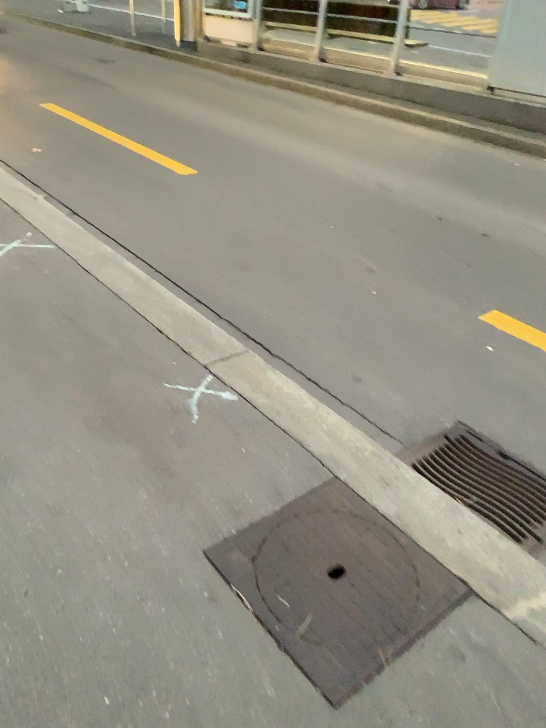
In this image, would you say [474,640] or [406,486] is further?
[406,486]

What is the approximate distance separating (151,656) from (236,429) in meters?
0.88

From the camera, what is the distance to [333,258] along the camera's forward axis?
3.68m

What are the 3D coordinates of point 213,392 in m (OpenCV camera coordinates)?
(-0.22, 0.14, 2.31)

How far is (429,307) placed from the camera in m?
3.21

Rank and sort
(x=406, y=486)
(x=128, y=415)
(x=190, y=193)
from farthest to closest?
1. (x=190, y=193)
2. (x=128, y=415)
3. (x=406, y=486)

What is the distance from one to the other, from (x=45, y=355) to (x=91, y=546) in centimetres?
102

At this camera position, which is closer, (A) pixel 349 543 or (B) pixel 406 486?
(A) pixel 349 543

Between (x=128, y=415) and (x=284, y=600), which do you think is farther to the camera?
(x=128, y=415)

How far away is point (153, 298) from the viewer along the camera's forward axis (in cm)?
294

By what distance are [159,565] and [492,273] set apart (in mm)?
2833

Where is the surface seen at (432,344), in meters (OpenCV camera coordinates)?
(0.77, -0.06, 2.89)

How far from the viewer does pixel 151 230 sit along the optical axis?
3887mm

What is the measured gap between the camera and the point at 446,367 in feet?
8.98

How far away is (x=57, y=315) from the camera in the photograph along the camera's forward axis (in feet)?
8.88

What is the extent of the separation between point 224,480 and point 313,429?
42 cm

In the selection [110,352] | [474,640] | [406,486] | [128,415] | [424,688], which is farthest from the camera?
[110,352]

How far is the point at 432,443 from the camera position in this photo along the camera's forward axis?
2311 millimetres

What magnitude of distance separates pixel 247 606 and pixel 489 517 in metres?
0.94

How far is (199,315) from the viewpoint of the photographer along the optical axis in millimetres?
2895

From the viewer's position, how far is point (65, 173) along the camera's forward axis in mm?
4758

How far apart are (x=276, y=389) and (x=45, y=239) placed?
1.92 meters

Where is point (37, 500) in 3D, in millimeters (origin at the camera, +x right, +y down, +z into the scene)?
(-686, 422, 1761)
